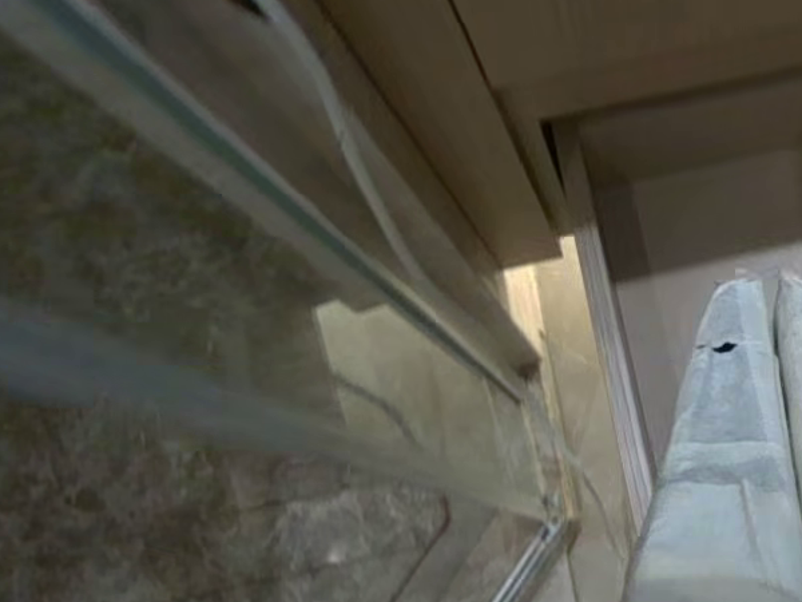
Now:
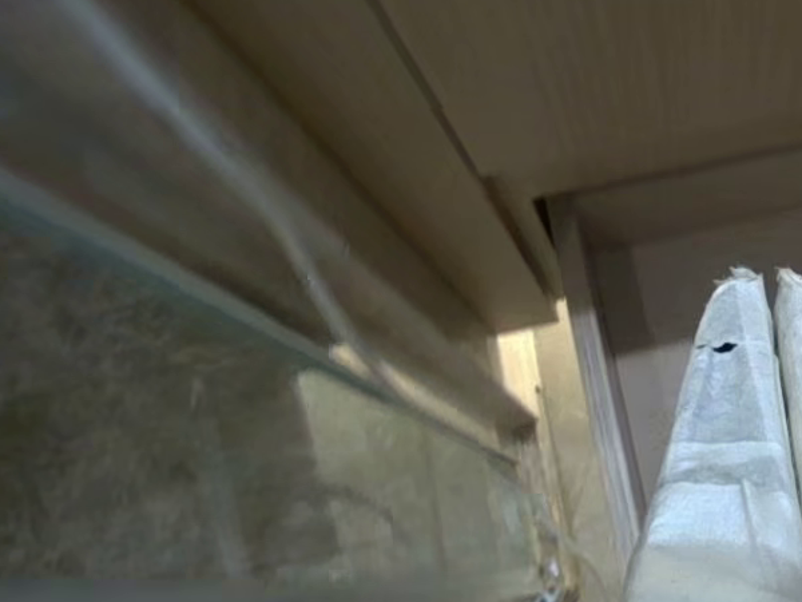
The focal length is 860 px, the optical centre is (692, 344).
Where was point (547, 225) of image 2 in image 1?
[553, 152]
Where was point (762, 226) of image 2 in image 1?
[755, 162]
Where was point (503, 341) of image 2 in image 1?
[509, 275]
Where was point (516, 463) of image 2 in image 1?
[521, 401]
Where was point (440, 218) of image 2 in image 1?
[454, 134]
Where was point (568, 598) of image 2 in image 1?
[571, 529]
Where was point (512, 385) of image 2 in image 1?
[518, 323]
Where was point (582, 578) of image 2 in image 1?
[584, 511]
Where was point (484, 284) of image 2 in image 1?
[492, 210]
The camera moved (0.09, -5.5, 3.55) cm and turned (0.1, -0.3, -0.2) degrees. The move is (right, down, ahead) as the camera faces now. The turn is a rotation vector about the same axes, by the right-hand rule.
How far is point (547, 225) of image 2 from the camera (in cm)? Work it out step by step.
Same point in image 1: (553, 152)
Lens distortion: small
With the camera's turn undone = (553, 152) rotated by (-0.1, 0.3, 0.2) degrees = (558, 153)
Shift in y = 153 − 225 = -72 px
Pixels from centre = 153 − 344 = -191 px
Depth = (focal length × move down − pixels from centre × move ahead) ÷ shift = (860 × (-5.5) − (-191) × 3.55) ÷ (-72) = (-4730 − (-678.05)) ÷ (-72) = -4051.95 ÷ (-72) = 56.3 cm
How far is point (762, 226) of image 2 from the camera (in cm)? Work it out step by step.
Same point in image 1: (755, 162)
Lens distortion: small
With the camera's turn undone = (755, 162) rotated by (-0.1, 0.3, 0.2) degrees = (760, 164)
Shift in y = 164 − 226 = -62 px
Pixels from centre = 164 − 344 = -180 px
Depth = (focal length × move down − pixels from centre × move ahead) ÷ shift = (860 × (-5.5) − (-180) × 3.55) ÷ (-62) = (-4730 − (-639)) ÷ (-62) = -4091 ÷ (-62) = 66.0 cm
